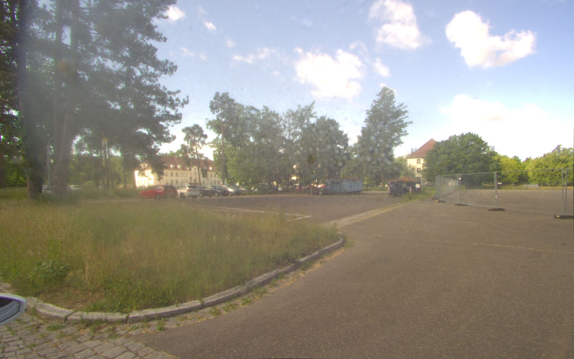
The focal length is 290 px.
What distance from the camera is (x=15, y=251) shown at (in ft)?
18.4

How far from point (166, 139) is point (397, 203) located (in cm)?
1872

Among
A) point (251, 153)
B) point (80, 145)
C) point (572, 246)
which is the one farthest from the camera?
point (80, 145)

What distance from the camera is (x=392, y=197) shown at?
29.4 metres

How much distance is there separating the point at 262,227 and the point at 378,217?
7.49 m

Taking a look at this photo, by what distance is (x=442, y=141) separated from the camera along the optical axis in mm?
71861

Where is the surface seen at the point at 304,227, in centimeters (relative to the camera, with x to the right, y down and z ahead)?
(45, 107, 766)

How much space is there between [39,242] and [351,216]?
38.1 ft

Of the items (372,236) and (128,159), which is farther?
(128,159)

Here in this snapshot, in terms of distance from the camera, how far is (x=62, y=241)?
5.14 m

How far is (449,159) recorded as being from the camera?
2743 inches

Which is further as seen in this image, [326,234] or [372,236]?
[372,236]

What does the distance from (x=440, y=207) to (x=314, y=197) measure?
38.8 ft

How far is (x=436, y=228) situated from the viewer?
9.92m

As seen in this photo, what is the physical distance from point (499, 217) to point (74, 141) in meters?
23.9

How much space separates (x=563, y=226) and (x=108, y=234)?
46.6 feet

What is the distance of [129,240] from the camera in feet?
22.3

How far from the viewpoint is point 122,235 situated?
273 inches

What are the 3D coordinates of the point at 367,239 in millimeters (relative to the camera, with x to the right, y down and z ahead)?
(2249, 1456, 8188)

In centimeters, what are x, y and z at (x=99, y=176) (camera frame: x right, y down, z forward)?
(-5008, -225, 7820)

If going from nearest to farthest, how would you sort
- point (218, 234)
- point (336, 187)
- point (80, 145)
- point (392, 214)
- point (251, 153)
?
point (218, 234) < point (392, 214) < point (336, 187) < point (251, 153) < point (80, 145)

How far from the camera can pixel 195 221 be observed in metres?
7.10

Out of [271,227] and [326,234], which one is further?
[326,234]
